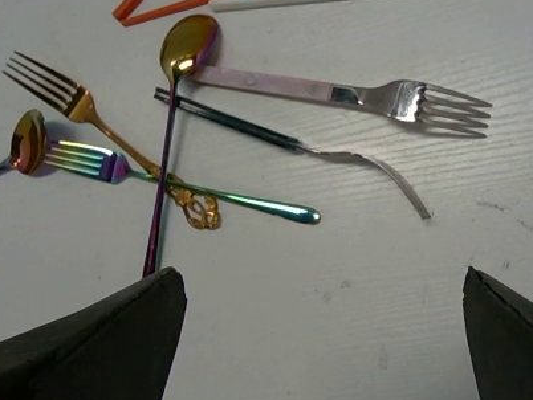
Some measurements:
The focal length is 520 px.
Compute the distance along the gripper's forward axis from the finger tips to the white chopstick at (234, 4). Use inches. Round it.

10

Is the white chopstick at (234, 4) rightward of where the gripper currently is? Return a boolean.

false

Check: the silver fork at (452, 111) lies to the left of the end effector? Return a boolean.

false

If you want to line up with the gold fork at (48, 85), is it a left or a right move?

left

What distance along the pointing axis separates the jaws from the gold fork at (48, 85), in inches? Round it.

10

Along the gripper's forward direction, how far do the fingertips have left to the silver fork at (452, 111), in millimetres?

172

